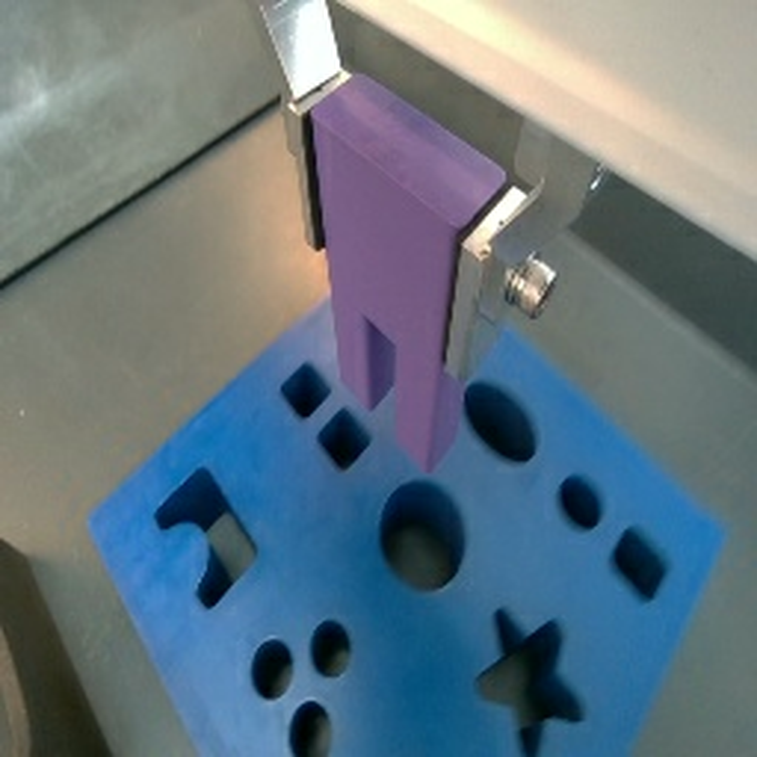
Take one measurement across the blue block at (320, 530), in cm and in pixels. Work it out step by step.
Real size ≈ 31.0 cm
Opposite edges: (93, 530), (720, 530)
Size in pixels = 720 − 93 = 627 px
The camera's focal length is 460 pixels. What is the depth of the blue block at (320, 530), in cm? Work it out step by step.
Distance = focal length × real size ÷ size in pixels = 460 × 31.0 ÷ 627 = 22.7 cm
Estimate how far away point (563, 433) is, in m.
0.250
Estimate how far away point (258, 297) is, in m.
0.355
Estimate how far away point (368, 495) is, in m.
0.234
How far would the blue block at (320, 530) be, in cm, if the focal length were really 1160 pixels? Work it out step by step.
Distance = focal length × real size ÷ size in pixels = 1160 × 31.0 ÷ 627 = 57.4 cm
